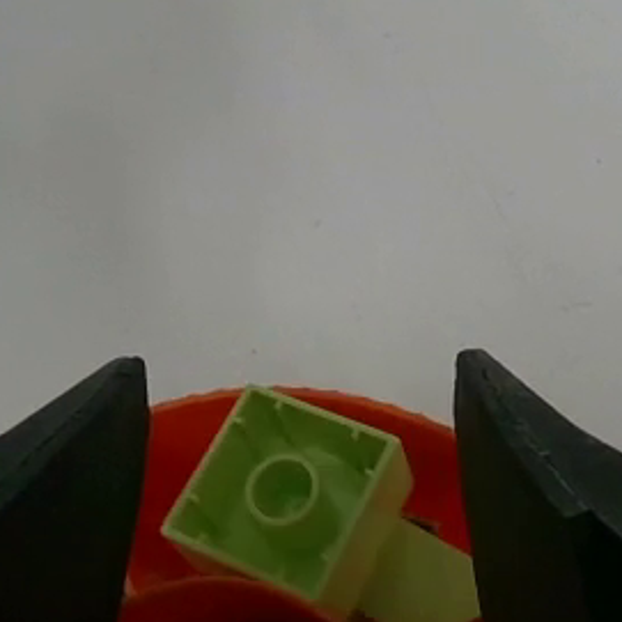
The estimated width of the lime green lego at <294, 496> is 0.036m.
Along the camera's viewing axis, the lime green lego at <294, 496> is 0.161m out.
